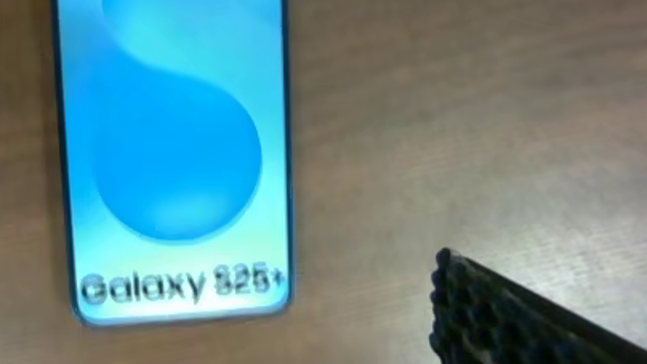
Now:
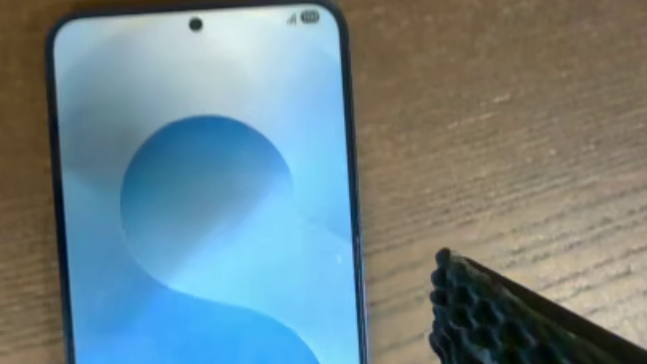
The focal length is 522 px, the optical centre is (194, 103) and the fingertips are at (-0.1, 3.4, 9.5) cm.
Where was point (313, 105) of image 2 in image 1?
out of view
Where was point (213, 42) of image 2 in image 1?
out of view
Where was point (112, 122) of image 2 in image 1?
out of view
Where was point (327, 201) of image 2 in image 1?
out of view
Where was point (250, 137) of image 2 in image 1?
out of view
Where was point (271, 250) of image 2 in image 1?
[218, 33]
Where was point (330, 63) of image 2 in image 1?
out of view
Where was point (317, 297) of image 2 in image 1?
[253, 72]
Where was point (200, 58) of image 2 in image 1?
out of view
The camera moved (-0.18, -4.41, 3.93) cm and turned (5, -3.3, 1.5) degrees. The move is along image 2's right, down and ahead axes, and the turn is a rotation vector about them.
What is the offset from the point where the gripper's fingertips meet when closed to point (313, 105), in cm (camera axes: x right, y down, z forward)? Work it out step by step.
In image 1: out of view, so can't triangulate
Depth: about 12.8 cm
Right of the camera = (x - centre x) * depth / focal length = (313 - 194) * 12.8 / 522 = 2.9 cm
Down from the camera = (y - centre y) * depth / focal length = (105 - 103) * 12.8 / 522 = 0.0 cm
Offset = (right, down, depth) - fingertips = (2.9, 0.0, 12.8) - (-0.1, 3.4, 9.5) = (3.0, -3.4, 3.3) cm
Between the fingers? no
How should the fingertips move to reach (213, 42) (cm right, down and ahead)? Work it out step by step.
In image 1: out of view, so can't triangulate
Depth: about 12.7 cm
Right of the camera = (x - centre x) * depth / focal length = (213 - 194) * 12.7 / 522 = 0.5 cm
Down from the camera = (y - centre y) * depth / focal length = (42 - 103) * 12.7 / 522 = -1.5 cm
Offset = (right, down, depth) - fingertips = (0.5, -1.5, 12.7) - (-0.1, 3.4, 9.5) = (0.6, -4.9, 3.2) cm
Between the fingers? no
